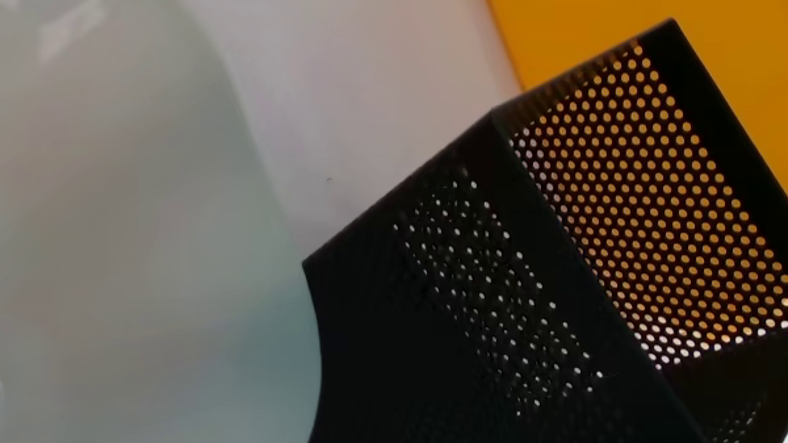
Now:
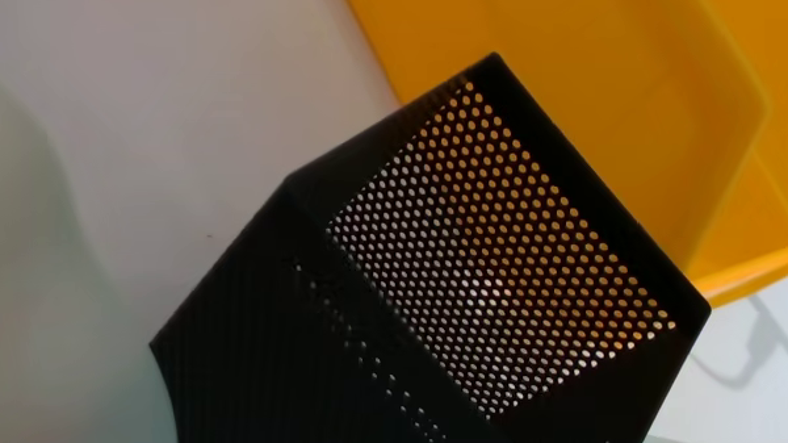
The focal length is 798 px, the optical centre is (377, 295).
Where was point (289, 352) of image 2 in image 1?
[450, 287]
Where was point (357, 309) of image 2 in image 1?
[540, 248]
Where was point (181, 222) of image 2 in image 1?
[303, 162]
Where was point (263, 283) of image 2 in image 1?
[438, 214]
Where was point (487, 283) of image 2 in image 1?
[617, 254]
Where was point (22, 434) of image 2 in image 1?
[149, 342]
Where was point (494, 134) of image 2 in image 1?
[656, 102]
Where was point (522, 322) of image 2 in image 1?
[647, 298]
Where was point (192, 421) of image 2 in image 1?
[324, 348]
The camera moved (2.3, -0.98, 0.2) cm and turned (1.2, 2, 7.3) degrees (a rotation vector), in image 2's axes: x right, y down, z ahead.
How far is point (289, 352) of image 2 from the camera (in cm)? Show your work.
In image 1: (450, 287)
Lens distortion: small
Without the rotation = (450, 287) rotated by (-1.2, -2, -7.3) degrees = (422, 296)
Disparity in x = 422 - 289 = 133 px
Pixels from centre = 422 - 377 = 45 px
Depth = (focal length * move right - pixels from centre * move ahead) / disparity = (798 * 2.3 - 45 * 0.2) / 133 = (1835.4 - 9) / 133 = 1826.4 / 133 = 13.7 cm
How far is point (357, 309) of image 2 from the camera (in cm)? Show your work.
In image 1: (540, 248)
Lens distortion: small
Without the rotation = (540, 248) rotated by (-1.2, -2, -7.3) degrees = (505, 247)
Disparity in x = 505 - 357 = 148 px
Pixels from centre = 505 - 377 = 128 px
Depth = (focal length * move right - pixels from centre * move ahead) / disparity = (798 * 2.3 - 128 * 0.2) / 148 = (1835.4 - 25.6) / 148 = 1809.8 / 148 = 12.2 cm
